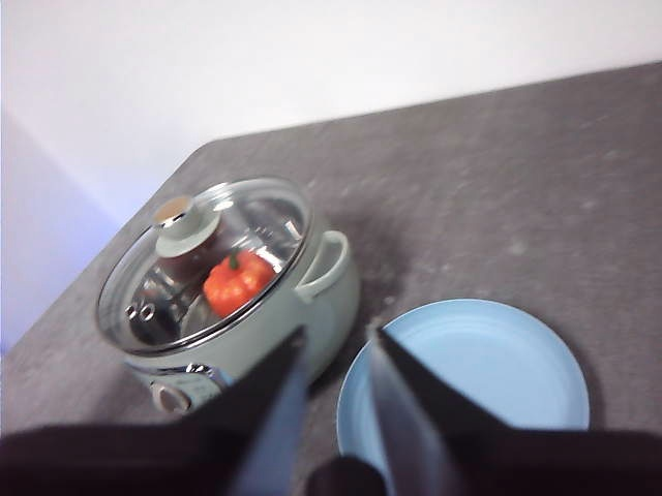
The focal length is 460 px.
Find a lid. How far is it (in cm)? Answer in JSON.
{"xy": [249, 222], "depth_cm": 53.2}
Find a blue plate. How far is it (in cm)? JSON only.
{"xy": [488, 348], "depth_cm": 41.6}
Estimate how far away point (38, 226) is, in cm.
125.8
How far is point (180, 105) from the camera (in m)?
1.017
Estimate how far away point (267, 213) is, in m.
0.523
